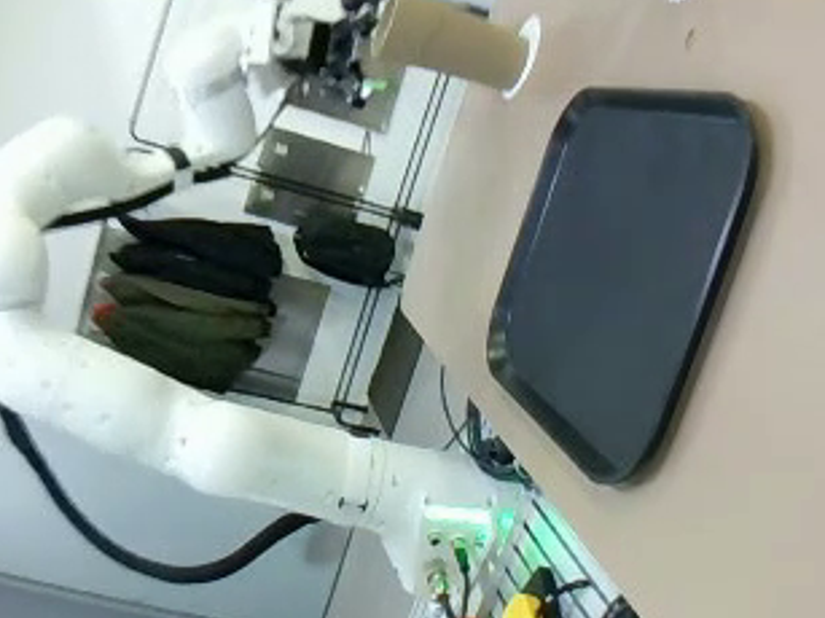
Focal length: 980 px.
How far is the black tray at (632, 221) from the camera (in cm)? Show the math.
Actual span: about 26.3 cm
Edge pixels: (561, 444), (678, 92)
Apparent span = sqrt((678 - 561)^2 + (444 - 92)^2) = 371 px
Distance from the camera = focal length * actual span / apparent span = 980 * 26.3 / 371 = 69.5 cm
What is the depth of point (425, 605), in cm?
115.4
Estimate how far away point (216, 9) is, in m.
3.95
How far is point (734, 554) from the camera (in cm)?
49.0
